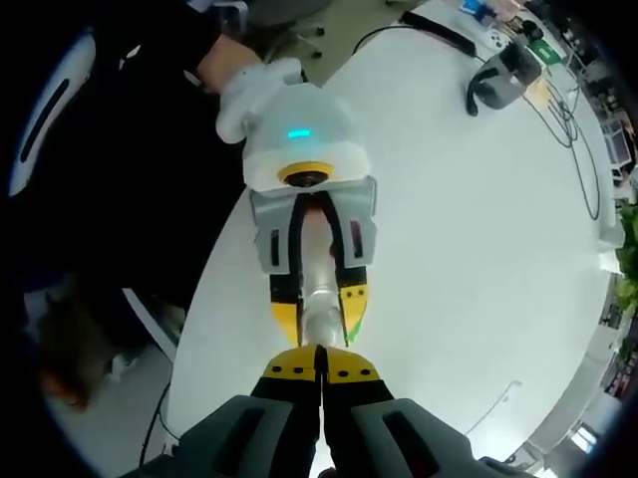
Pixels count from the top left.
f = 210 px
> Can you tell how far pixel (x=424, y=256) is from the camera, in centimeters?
Approx. 22.2 cm
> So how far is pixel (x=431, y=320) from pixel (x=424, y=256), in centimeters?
Approx. 8.0 cm
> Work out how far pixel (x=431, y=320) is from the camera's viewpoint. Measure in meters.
Approx. 0.225 m
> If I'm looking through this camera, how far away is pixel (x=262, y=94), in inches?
Approx. 3.1 in
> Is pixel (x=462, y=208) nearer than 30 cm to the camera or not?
Yes
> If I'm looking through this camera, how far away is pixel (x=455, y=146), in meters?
Approx. 0.218 m
